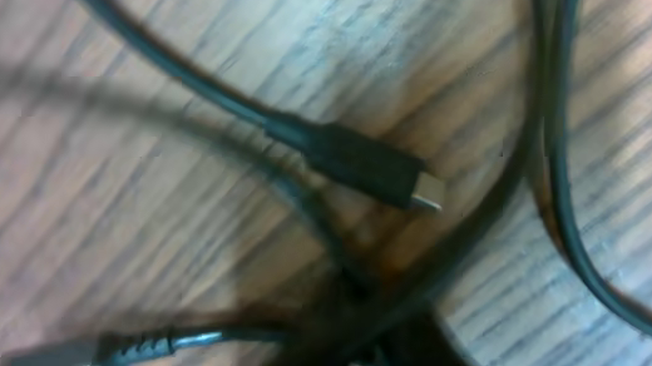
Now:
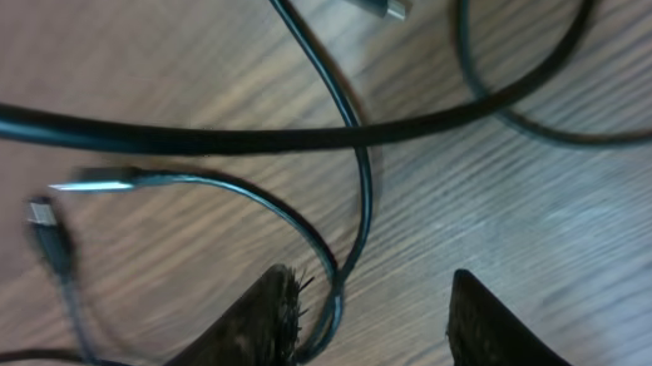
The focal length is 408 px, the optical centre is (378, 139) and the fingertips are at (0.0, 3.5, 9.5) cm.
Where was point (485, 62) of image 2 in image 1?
[593, 251]
